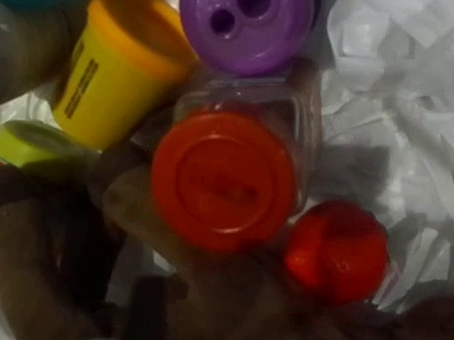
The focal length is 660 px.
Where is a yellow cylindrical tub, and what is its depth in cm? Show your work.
Location: (106, 80)
Edge pixels: (72, 53), (176, 88)
Size in the image = sqrt((176 - 72)^2 + (88 - 53)^2) = 110 px
Actual size ≈ 4.3 cm
Distance = focal length * actual size / size in the image = 660 * 4.3 / 110 = 25.8 cm
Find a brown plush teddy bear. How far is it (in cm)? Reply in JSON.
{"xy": [265, 332], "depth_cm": 25.3}
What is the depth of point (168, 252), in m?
0.26
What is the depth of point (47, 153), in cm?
28.6
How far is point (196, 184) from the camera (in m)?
0.20
